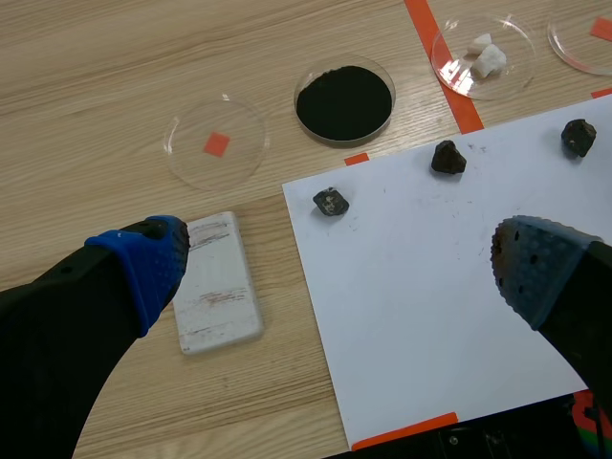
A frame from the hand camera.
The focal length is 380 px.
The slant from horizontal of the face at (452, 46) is 0°.
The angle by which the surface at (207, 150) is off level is 0°.
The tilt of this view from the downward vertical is 18°.
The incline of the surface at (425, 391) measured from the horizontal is 0°.
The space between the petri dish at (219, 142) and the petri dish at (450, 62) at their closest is 16 cm.
